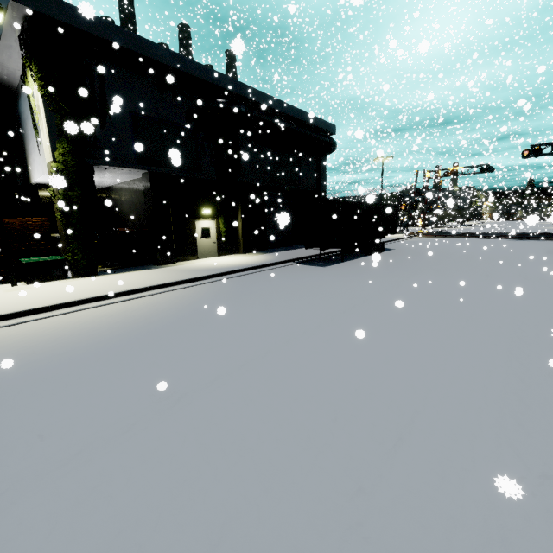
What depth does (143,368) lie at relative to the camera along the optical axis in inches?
200

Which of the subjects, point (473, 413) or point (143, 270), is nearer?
point (473, 413)

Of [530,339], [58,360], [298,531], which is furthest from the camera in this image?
[530,339]

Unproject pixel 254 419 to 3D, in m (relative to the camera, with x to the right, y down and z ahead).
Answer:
(-0.30, 1.92, 3.70)

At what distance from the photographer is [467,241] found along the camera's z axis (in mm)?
28047

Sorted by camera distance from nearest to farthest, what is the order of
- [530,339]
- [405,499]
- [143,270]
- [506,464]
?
[405,499] < [506,464] < [530,339] < [143,270]

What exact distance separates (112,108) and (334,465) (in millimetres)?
6796

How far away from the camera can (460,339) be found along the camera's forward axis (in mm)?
5988

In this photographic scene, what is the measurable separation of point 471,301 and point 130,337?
970 cm

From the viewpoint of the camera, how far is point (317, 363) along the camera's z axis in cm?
511

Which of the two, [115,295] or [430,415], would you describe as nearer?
[430,415]

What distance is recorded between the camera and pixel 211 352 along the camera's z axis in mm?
5602

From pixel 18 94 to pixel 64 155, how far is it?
8.66m

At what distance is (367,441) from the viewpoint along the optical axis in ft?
10.8

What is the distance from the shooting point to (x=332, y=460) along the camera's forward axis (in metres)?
3.05

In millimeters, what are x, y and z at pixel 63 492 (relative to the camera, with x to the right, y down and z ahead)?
(-2132, 2158, 2768)

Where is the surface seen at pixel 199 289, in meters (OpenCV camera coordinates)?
(-3.07, 0.50, 10.97)

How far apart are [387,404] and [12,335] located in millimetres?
8512

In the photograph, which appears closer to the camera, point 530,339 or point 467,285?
point 530,339

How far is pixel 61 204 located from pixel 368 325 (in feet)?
24.2

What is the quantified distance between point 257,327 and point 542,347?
5.92 metres

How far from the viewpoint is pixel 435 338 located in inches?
238

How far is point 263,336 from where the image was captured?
20.8ft
